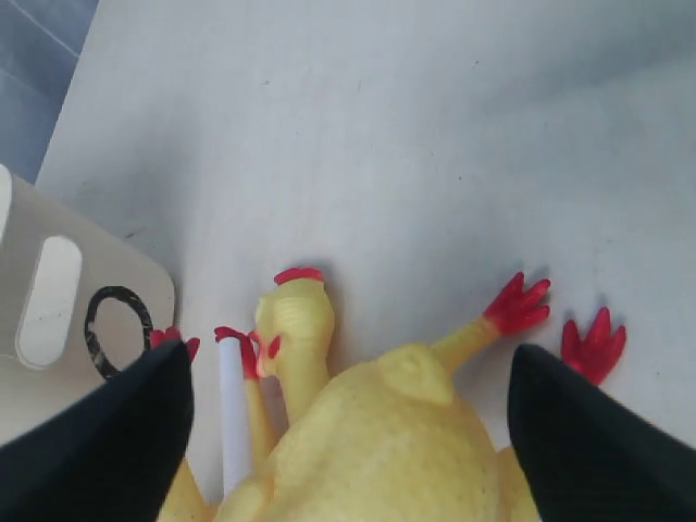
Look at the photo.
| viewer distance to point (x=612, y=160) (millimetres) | 301 |
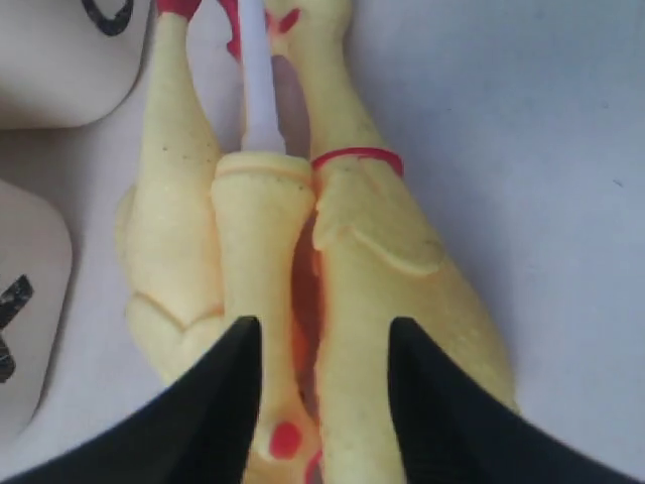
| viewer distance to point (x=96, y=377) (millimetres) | 282 |
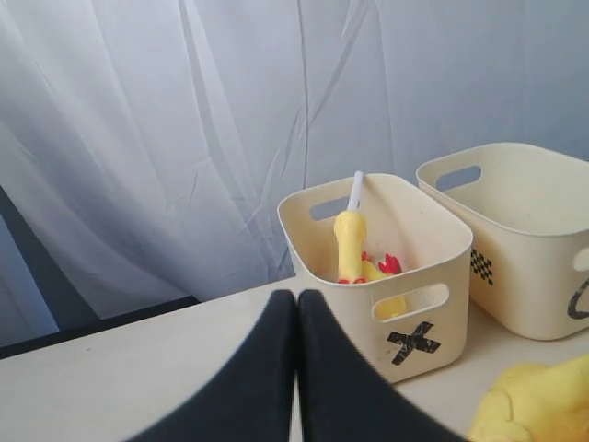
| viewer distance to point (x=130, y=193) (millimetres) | 776 |
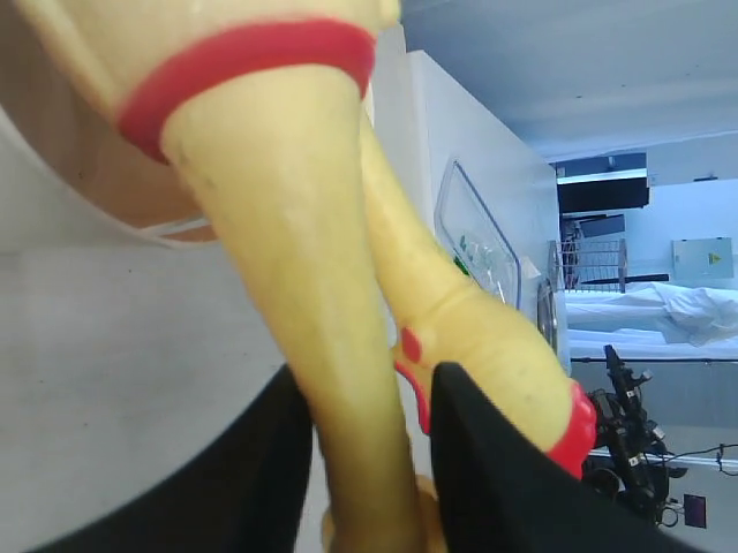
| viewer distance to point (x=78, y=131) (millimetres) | 291 |
